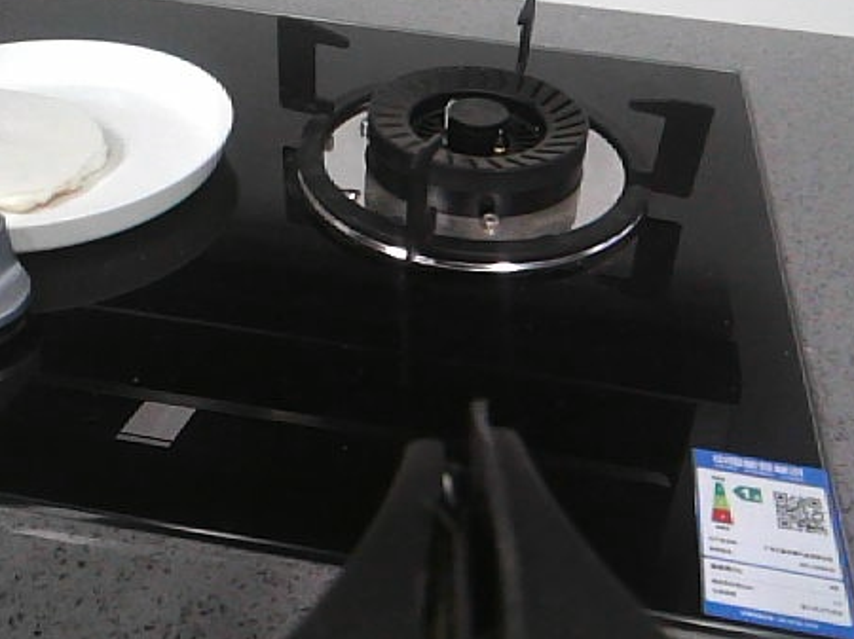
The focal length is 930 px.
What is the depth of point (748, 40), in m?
0.67
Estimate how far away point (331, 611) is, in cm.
7.6
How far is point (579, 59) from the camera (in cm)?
61.4
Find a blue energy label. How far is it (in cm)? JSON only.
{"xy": [775, 541], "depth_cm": 30.2}
